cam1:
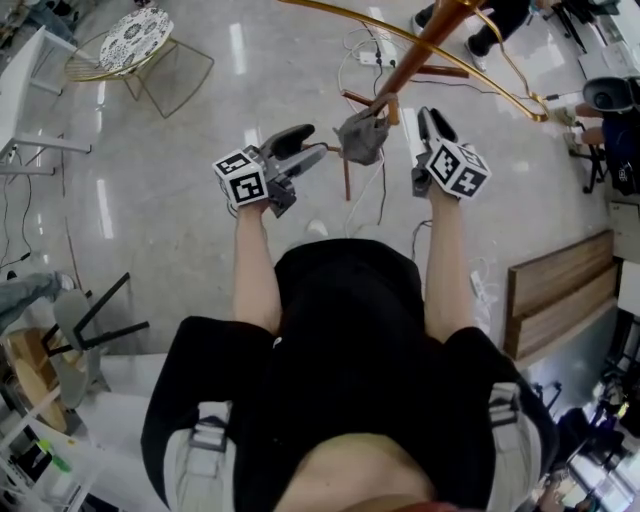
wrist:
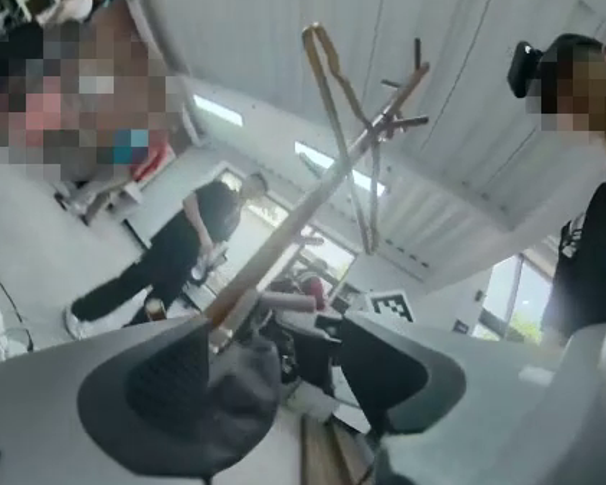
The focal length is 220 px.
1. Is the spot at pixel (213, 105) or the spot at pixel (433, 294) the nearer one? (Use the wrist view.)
the spot at pixel (213, 105)
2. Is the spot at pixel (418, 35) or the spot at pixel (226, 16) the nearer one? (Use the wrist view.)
the spot at pixel (418, 35)
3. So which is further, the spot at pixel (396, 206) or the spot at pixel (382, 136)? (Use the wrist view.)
the spot at pixel (396, 206)
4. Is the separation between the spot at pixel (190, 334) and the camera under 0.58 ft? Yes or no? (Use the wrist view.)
yes
